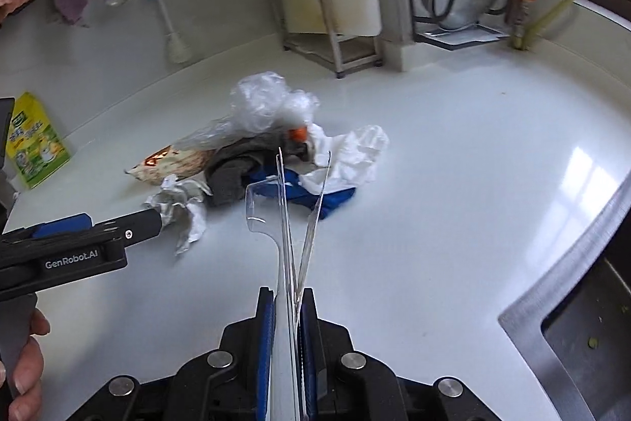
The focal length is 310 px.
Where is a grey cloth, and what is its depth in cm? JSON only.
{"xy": [227, 171], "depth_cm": 27.0}
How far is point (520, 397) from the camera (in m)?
0.12
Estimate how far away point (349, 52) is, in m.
0.41
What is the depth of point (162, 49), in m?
0.48
